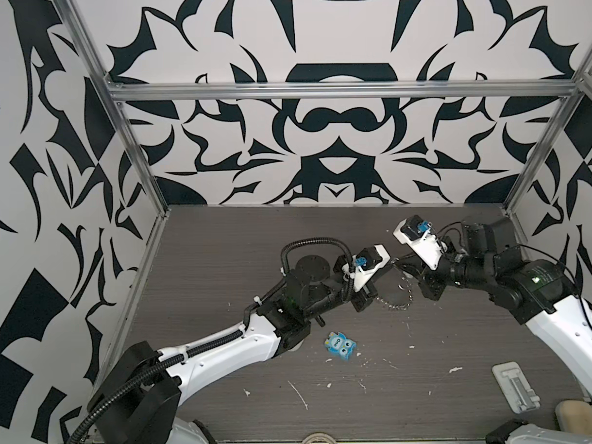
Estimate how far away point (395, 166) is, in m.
1.160
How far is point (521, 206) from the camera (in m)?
1.236
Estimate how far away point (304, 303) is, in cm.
60.1
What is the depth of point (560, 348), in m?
0.468
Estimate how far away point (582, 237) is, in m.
0.944
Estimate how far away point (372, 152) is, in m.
1.123
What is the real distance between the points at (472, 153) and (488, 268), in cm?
71.2
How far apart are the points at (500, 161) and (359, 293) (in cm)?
77.3
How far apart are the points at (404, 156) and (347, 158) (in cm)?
17.3
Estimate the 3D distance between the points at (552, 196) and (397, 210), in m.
0.450
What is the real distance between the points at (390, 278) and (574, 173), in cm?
63.4
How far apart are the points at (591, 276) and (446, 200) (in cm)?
48.8
